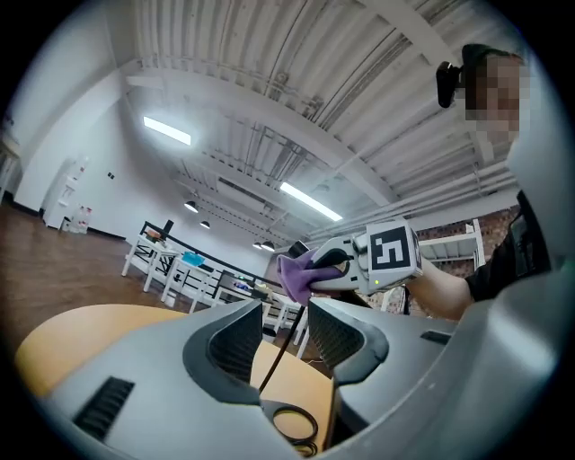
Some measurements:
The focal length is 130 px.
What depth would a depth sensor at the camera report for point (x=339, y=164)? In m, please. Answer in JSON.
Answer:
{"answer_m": 1.60}
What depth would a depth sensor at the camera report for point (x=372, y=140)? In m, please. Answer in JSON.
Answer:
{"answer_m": 1.38}
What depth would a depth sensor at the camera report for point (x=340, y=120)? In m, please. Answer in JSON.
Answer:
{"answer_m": 1.34}
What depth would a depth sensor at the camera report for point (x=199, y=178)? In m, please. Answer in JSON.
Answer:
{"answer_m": 3.77}
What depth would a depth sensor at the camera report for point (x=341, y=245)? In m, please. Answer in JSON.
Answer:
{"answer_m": 0.24}
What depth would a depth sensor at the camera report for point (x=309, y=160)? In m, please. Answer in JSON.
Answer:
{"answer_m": 2.05}
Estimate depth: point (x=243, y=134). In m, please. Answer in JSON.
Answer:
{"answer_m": 1.97}
